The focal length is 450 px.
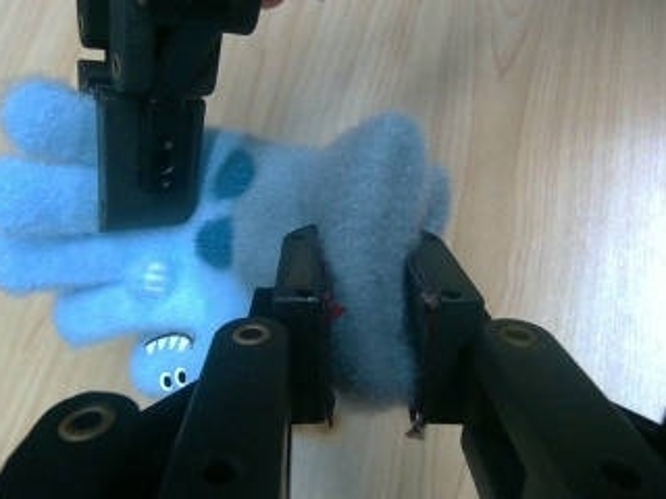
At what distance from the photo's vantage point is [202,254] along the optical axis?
114 mm

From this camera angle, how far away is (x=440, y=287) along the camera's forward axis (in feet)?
0.24

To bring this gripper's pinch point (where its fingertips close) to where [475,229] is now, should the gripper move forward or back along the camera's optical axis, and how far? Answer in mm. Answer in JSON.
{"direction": "forward", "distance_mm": 74}

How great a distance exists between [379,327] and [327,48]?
0.662 ft

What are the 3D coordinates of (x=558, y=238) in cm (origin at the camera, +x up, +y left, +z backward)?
(0.4, -8.7, -17.8)

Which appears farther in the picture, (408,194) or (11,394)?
(11,394)

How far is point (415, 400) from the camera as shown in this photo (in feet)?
0.25

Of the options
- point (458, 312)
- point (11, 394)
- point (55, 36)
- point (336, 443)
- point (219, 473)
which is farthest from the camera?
point (55, 36)

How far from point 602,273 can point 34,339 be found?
0.28 m

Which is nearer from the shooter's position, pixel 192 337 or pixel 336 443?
pixel 192 337

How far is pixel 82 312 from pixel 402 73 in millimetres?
176

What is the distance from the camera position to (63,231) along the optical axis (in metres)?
0.12

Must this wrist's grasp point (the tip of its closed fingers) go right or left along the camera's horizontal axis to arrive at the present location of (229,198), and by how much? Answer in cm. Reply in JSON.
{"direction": "left", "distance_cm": 3.2}

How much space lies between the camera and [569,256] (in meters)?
0.17

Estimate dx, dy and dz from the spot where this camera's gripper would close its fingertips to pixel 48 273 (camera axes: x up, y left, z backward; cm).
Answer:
(0.1, 8.4, -0.8)

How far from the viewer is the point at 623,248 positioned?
6.72 inches

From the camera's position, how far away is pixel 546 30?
0.21m

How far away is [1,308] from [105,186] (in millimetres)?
206

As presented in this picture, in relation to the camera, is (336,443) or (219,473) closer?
(219,473)

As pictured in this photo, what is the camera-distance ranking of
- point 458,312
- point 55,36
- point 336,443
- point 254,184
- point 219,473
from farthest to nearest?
point 55,36, point 336,443, point 254,184, point 458,312, point 219,473

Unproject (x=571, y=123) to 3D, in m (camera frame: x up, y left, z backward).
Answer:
(0.052, -0.099, -0.190)

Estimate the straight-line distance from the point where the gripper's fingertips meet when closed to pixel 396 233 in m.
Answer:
0.03

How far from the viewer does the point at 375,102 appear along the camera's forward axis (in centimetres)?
22.1

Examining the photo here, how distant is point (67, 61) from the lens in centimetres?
30.5

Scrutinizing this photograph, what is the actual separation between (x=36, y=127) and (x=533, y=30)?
20.5 centimetres

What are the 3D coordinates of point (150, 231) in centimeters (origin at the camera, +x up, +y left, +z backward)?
(0.5, 5.2, -12.6)

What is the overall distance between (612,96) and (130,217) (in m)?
0.19
